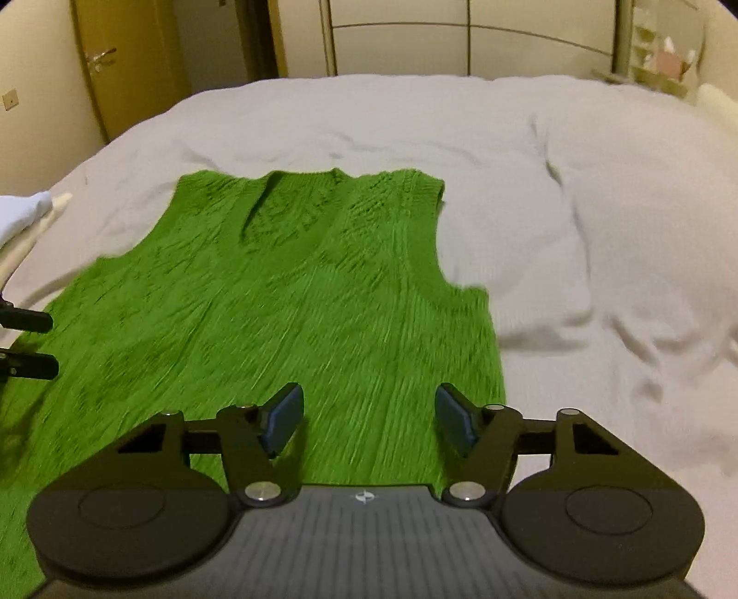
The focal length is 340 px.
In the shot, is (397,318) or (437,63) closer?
(397,318)

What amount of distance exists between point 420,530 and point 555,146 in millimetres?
471

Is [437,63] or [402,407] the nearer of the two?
[402,407]

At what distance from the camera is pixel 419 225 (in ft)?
0.90

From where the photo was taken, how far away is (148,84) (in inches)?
52.87

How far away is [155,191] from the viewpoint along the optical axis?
0.39 metres

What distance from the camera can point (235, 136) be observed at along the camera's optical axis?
49.1 cm

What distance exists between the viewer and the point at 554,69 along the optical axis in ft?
4.26

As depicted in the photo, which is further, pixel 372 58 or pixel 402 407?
pixel 372 58

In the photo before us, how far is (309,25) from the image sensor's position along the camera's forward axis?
1378mm

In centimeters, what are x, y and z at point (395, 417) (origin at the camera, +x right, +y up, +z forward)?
(1.2, -5.1, 16.4)

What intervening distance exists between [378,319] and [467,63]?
6.257 feet

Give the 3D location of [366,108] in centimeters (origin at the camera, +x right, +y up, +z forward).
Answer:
(-0.6, 36.9, 53.3)

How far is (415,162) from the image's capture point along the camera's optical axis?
37.6 cm

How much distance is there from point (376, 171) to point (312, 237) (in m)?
0.15

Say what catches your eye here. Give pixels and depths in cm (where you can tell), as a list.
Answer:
- wooden door (120, 55)
- vest (276, 295): 23.0 cm

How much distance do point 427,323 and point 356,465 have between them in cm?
9.3

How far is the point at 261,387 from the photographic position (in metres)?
0.18
